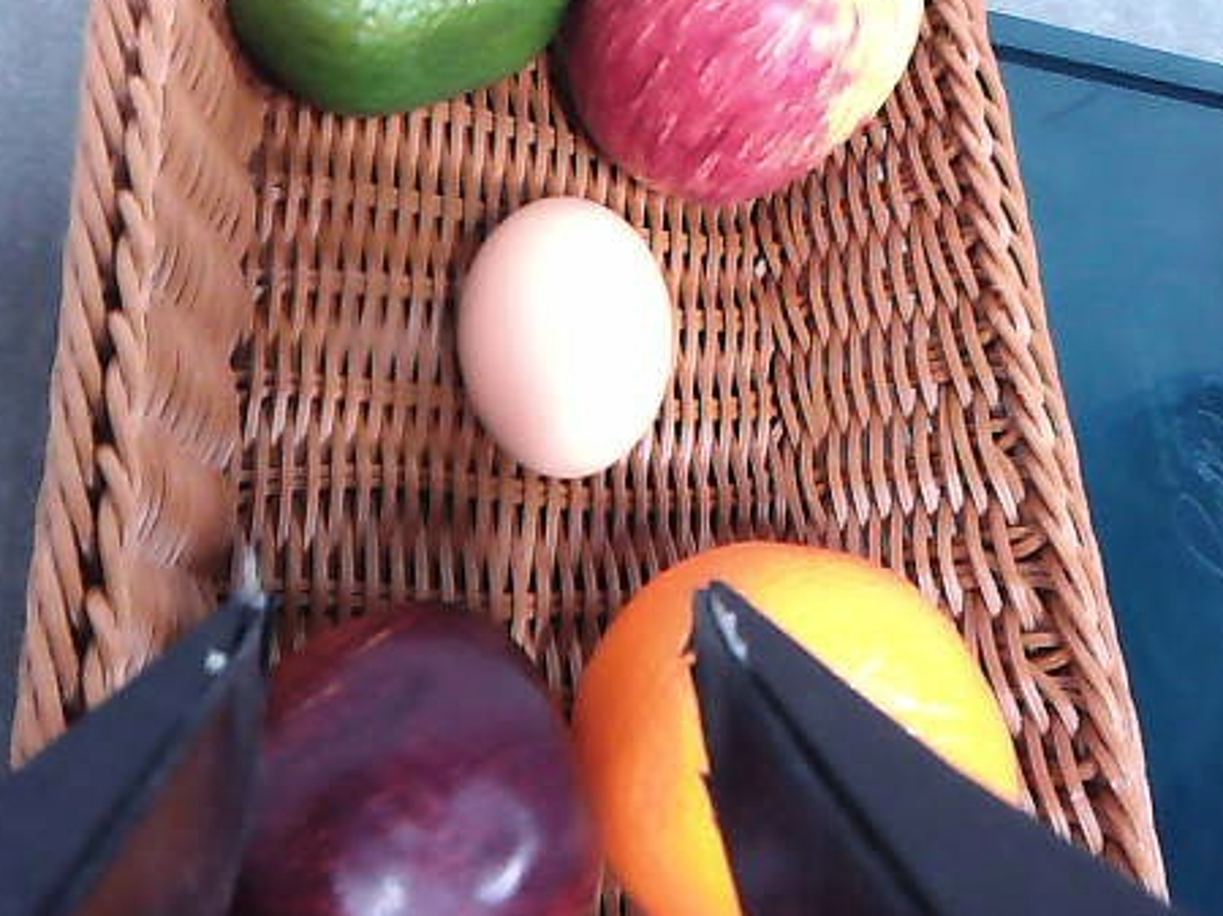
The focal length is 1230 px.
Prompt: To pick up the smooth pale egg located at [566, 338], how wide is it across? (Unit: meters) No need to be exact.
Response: Maybe 0.04 meters.

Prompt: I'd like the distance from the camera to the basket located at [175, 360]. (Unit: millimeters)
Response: Estimated at 208 millimeters.

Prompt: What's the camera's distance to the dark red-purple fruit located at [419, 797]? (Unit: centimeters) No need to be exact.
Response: It's 18 centimeters away.

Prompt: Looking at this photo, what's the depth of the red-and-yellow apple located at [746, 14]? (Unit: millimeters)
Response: 246 millimeters or so.

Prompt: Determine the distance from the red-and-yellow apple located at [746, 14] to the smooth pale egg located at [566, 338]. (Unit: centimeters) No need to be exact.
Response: Roughly 7 centimeters in a straight line.

